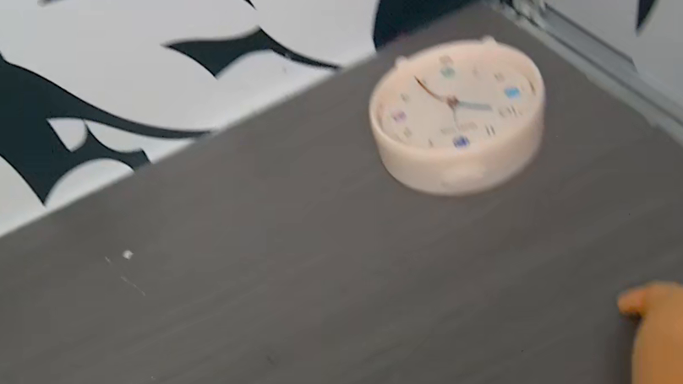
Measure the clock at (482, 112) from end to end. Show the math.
Actual span ≈ 12.1 cm
Edge pixels: (376, 139), (544, 97)
Apparent span = √((544 − 376)² + (139 − 97)²) = 173 px
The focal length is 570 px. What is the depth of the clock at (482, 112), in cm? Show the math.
Depth = focal length × actual span / apparent span = 570 × 12.1 / 173 = 39.9 cm
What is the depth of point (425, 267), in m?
0.38
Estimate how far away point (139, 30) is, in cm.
52.3
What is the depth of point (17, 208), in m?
0.59
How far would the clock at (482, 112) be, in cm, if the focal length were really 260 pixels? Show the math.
Depth = focal length × actual span / apparent span = 260 × 12.1 / 173 = 18.2 cm
